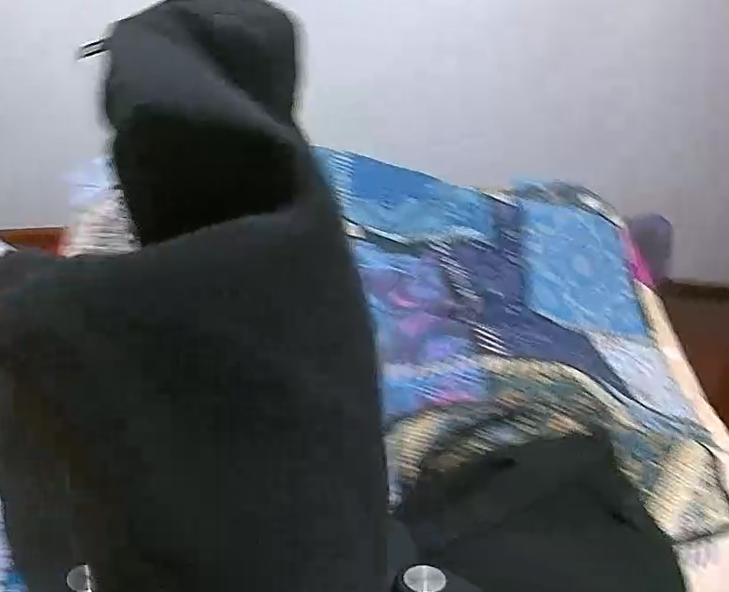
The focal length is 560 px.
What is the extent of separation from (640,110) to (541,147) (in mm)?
368

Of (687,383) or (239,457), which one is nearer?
(239,457)

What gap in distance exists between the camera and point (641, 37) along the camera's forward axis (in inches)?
52.85

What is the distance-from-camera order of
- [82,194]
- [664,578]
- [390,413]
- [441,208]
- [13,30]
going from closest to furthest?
[664,578], [390,413], [82,194], [441,208], [13,30]

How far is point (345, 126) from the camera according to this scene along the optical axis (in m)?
1.352

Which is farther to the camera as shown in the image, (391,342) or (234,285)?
(391,342)

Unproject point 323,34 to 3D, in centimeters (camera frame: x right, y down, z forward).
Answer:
(-7.5, -62.3, 121.7)

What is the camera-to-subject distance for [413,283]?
1.827ft

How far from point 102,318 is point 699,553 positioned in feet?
1.177

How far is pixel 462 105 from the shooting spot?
1377mm

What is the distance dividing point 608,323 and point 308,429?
652mm

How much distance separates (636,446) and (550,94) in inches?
50.57

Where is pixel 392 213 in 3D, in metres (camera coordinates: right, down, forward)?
(0.036, -0.100, 0.665)

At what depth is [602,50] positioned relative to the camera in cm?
134.8

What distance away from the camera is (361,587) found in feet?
0.227

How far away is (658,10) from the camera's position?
1302 millimetres

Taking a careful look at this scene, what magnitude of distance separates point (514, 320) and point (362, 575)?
53.7cm

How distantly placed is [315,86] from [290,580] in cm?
133.9

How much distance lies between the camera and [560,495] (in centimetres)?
27.5

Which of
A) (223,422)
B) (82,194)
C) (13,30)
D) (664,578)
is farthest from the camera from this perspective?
(13,30)

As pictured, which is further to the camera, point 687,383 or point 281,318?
point 687,383

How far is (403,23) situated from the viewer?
1.237 meters

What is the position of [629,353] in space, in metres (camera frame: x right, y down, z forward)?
(0.320, 0.062, 0.608)
